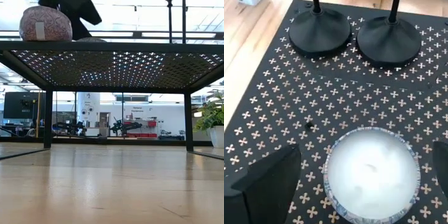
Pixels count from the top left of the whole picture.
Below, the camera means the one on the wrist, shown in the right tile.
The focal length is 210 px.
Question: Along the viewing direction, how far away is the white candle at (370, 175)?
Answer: Around 5.3 inches

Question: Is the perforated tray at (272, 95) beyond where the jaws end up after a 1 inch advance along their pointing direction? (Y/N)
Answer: Y

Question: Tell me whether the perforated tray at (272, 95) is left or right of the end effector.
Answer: Left

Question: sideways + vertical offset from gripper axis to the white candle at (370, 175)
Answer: 0.1 inches right / 1.0 inches down

